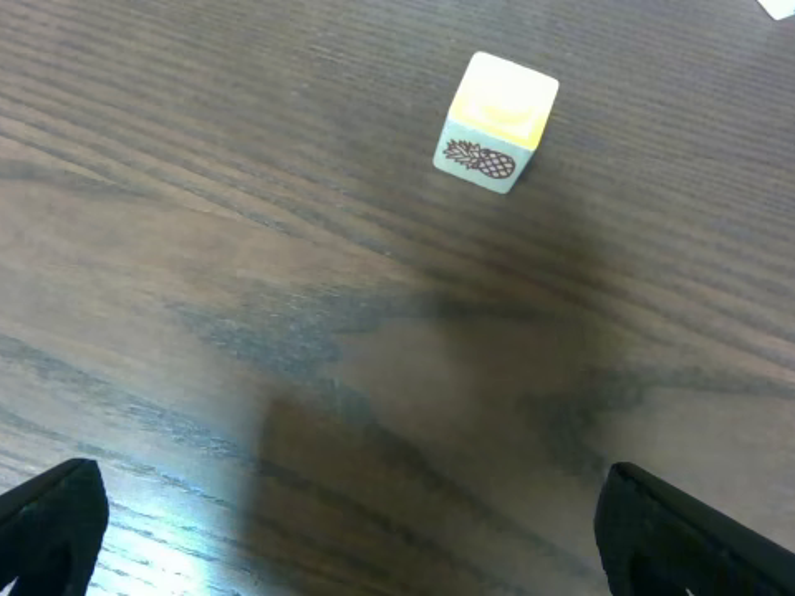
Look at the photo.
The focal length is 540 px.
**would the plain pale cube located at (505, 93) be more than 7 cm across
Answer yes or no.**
no

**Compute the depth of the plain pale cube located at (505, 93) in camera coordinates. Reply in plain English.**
It's 17.1 cm away.

